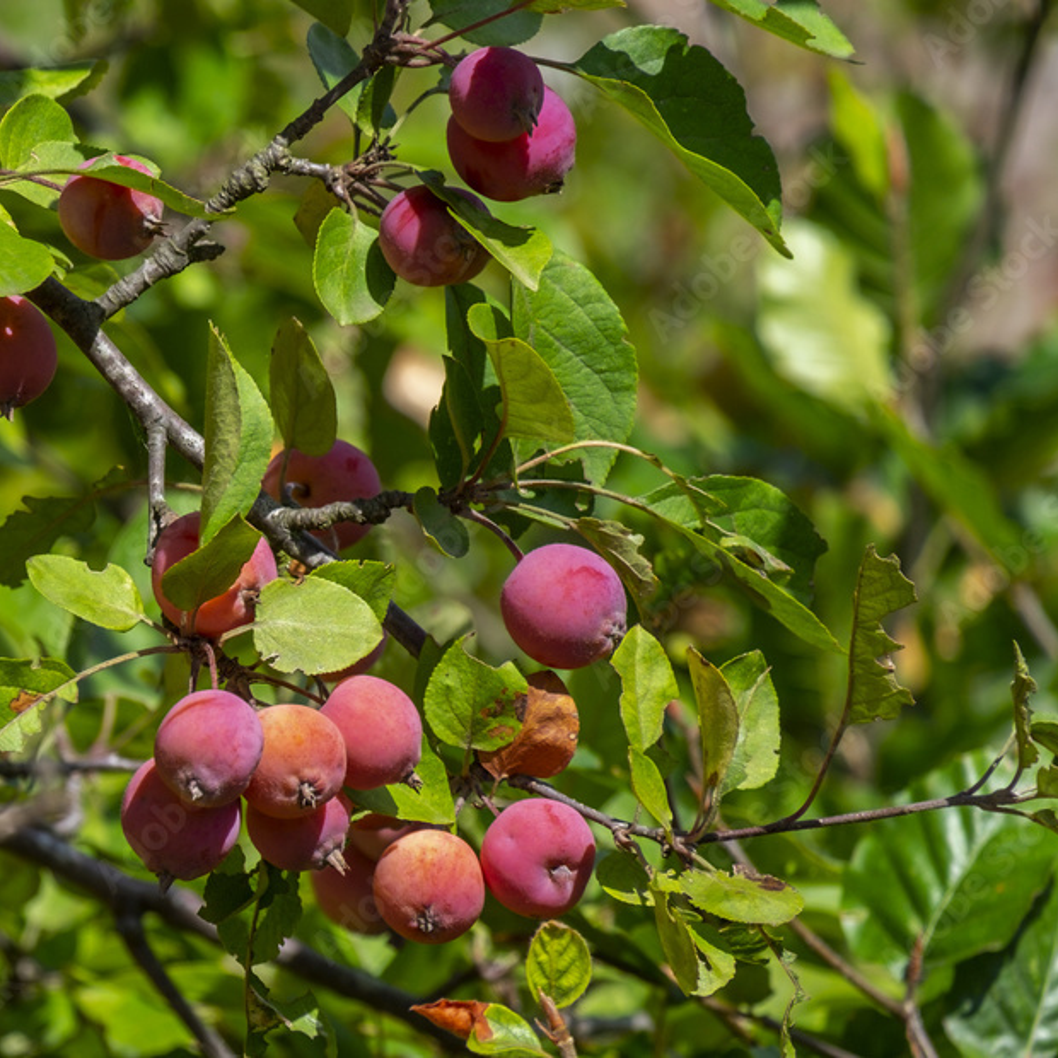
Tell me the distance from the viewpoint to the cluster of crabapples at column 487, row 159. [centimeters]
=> Maybe 41.5cm.
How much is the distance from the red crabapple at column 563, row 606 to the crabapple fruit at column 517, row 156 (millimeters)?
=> Looks like 93mm.
